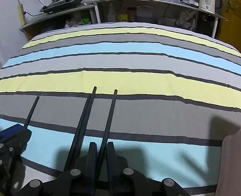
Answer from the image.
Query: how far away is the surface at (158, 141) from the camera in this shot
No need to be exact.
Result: About 121 millimetres.
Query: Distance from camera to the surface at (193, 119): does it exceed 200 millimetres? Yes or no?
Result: No.
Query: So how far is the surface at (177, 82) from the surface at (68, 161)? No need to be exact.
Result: About 170 millimetres.
